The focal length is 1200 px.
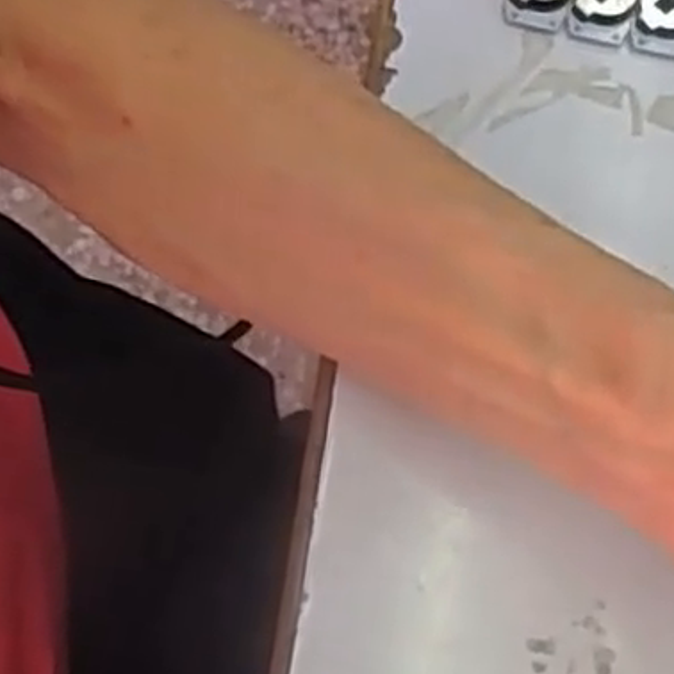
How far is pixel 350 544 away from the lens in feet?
0.956

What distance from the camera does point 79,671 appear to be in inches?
20.42

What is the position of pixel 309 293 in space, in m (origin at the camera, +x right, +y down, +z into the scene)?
(-0.006, -0.010, 0.282)

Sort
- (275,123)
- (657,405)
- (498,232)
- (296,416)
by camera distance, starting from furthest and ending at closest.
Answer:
(296,416), (275,123), (498,232), (657,405)

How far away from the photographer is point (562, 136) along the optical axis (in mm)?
339

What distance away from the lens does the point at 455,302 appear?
257 millimetres

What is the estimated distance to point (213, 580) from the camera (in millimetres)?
529

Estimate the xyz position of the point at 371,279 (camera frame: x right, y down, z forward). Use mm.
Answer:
(8, -13, 269)

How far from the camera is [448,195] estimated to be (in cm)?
26.4

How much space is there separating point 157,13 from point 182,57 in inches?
0.54

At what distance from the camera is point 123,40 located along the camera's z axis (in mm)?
295

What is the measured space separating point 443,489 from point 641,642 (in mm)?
61

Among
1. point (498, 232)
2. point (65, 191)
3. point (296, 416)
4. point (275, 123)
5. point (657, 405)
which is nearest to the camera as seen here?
point (657, 405)

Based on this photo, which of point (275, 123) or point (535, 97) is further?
point (535, 97)

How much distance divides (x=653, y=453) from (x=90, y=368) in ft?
1.124

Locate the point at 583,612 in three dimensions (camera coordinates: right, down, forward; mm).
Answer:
(60, 67, 285)

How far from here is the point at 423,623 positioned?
0.286 metres

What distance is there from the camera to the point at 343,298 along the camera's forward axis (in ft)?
0.906

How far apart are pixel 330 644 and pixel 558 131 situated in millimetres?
156

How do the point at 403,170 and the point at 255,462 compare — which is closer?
the point at 403,170

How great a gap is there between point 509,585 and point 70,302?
290mm

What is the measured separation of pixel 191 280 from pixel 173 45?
56 millimetres

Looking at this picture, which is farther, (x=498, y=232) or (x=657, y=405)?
(x=498, y=232)
